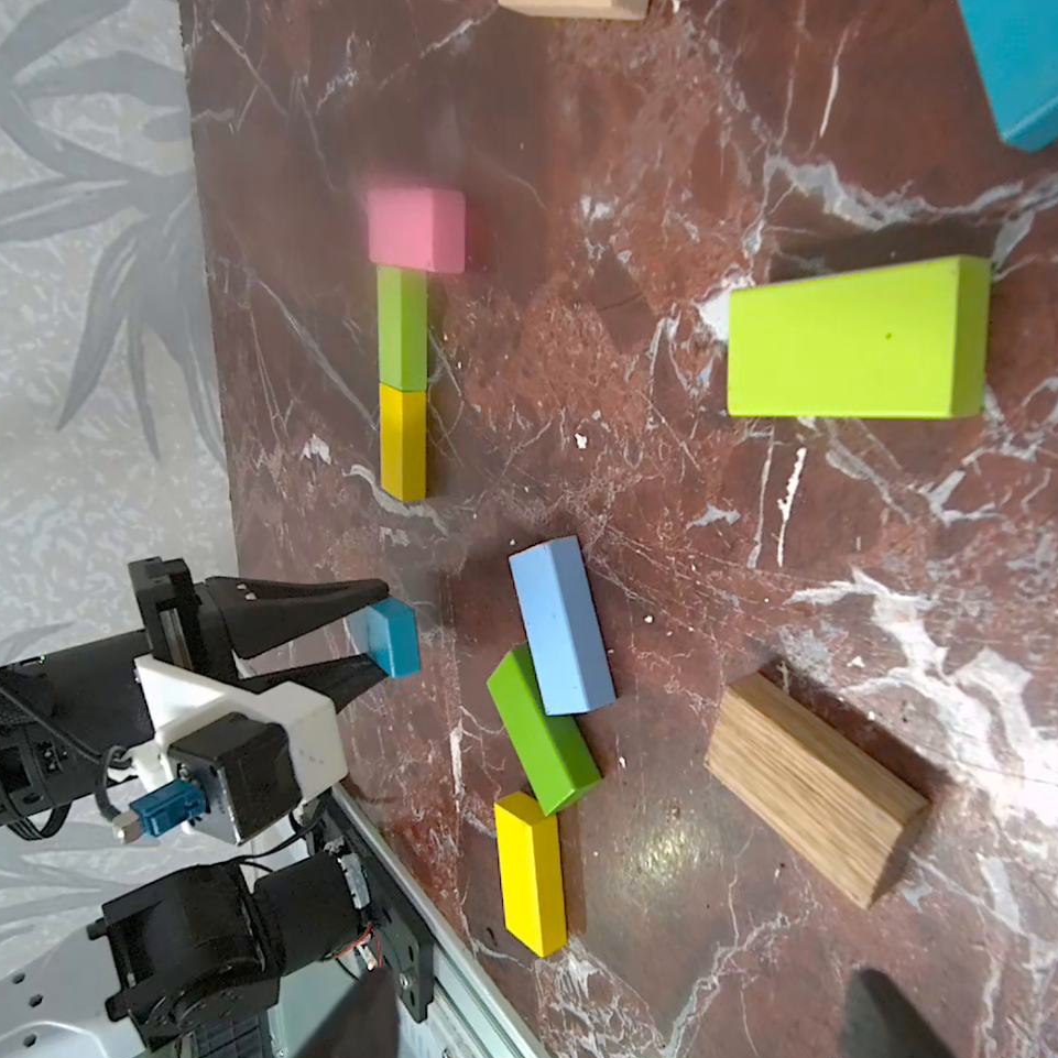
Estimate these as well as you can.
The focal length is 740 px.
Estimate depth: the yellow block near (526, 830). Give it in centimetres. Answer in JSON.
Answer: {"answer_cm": 32.1}
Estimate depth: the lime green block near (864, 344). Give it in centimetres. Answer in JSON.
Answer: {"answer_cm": 16.6}
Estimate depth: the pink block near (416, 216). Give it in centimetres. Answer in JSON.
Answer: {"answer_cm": 30.4}
